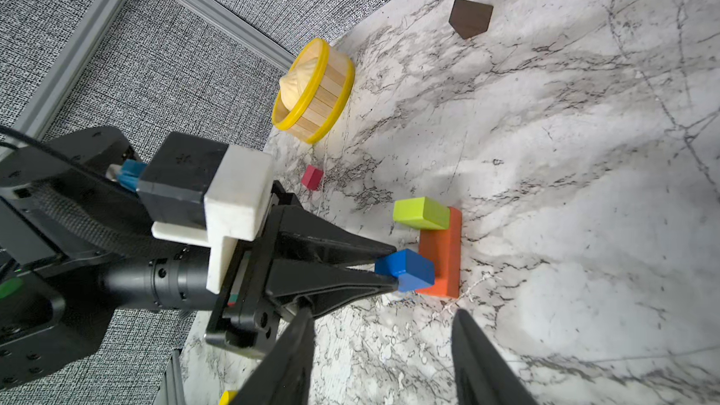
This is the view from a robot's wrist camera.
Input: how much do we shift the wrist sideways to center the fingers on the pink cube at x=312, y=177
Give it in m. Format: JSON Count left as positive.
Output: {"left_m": 0.100}
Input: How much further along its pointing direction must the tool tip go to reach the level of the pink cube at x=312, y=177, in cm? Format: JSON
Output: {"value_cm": 30.8}
